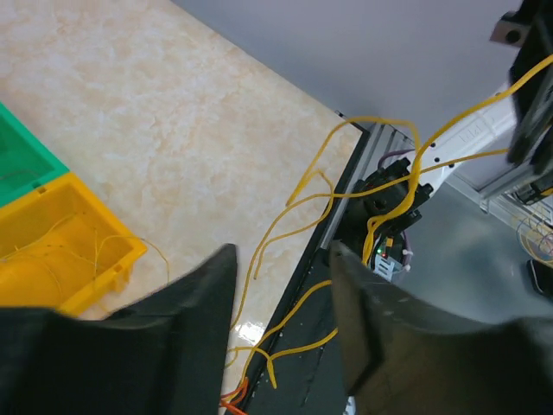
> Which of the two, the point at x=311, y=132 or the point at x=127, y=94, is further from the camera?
Given the point at x=311, y=132 and the point at x=127, y=94, the farther one from the lens is the point at x=311, y=132.
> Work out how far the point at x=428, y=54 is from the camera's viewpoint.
The point at x=428, y=54 lies at roughly 25.0 inches from the camera.
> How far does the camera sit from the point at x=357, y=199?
The camera's distance to the point at x=357, y=199 comes out to 23.2 inches.
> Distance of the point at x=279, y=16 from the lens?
The estimated depth of the point at x=279, y=16 from the camera is 27.9 inches.
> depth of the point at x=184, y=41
In this image, the depth of the point at x=184, y=41 is roughly 25.7 inches.
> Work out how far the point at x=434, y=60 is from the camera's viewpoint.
Looking through the camera, the point at x=434, y=60 is about 25.2 inches away.
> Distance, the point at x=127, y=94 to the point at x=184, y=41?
The distance separating the point at x=127, y=94 and the point at x=184, y=41 is roughly 7.6 inches.
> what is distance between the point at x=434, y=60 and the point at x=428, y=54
From the point at x=434, y=60 to the point at x=428, y=54 it is 0.7 inches.
